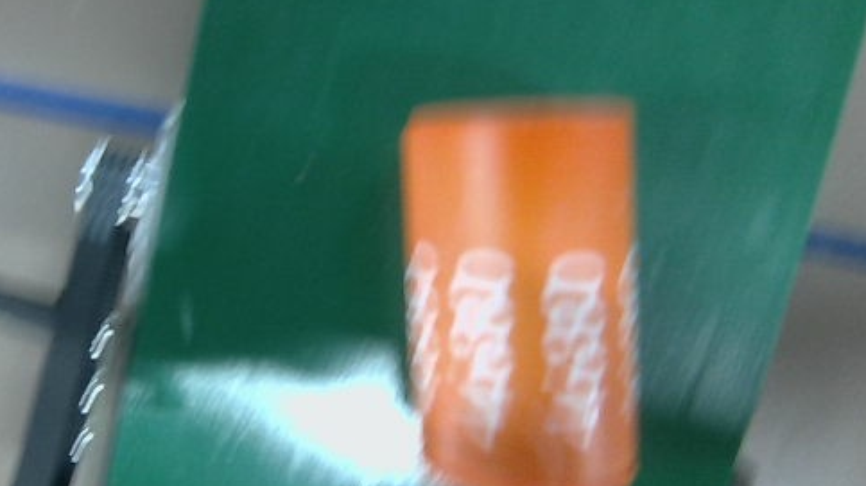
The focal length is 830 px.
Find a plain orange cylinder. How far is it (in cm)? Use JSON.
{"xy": [517, 183], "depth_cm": 15.7}
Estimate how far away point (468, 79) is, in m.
0.191
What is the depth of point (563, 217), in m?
0.156
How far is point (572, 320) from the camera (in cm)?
15.7
